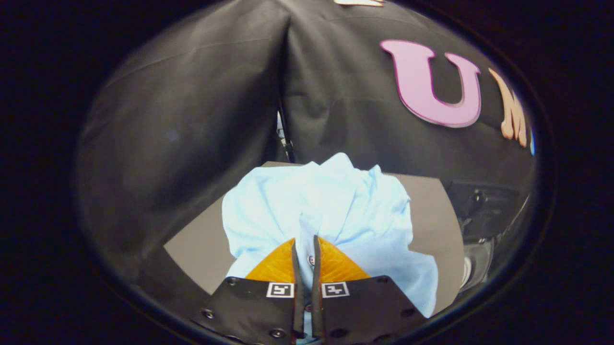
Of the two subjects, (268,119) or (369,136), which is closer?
(268,119)

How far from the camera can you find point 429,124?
31.9 cm

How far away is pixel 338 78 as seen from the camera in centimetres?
33.4

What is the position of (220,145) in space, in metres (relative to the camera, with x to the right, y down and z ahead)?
(-0.191, -0.082, 0.291)

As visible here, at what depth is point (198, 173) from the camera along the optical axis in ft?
0.877

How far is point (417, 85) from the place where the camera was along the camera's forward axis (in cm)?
26.3

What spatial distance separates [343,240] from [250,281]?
10.9 centimetres

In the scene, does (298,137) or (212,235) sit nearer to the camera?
(212,235)

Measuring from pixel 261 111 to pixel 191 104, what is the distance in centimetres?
17.9

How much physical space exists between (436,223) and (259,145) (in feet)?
1.357

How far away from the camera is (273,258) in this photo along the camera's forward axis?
10.2cm

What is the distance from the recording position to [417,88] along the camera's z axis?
0.892 feet

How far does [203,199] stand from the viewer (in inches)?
11.30

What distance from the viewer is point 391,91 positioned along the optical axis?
31.6 cm

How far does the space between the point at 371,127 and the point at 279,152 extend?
0.284m

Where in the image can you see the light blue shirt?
(336, 206)

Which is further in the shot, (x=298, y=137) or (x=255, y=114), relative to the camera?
(x=298, y=137)

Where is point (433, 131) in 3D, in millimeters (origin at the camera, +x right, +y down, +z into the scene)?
(350, -156, 322)
